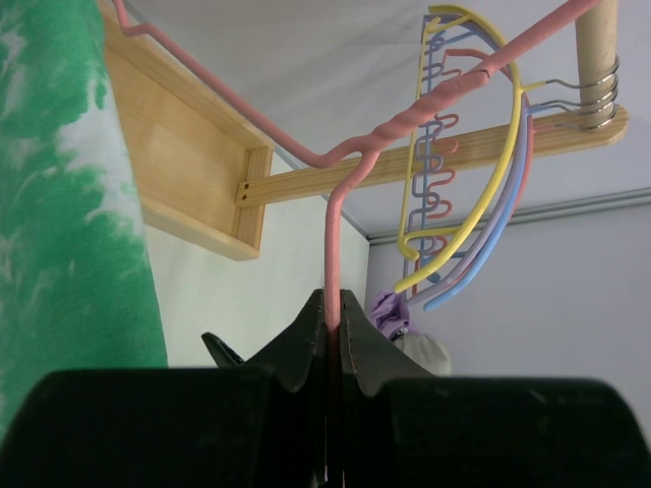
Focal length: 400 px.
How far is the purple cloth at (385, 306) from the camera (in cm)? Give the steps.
Actual size: about 9.4 cm
Edges: (379, 292), (398, 331)
Size in the image = sqrt((398 - 379)^2 + (331 - 292)^2) = 43 px
Distance = focal length * actual size / size in the image = 400 * 9.4 / 43 = 87.4 cm
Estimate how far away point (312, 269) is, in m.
0.915
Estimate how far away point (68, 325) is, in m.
0.161
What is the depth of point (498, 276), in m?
1.006
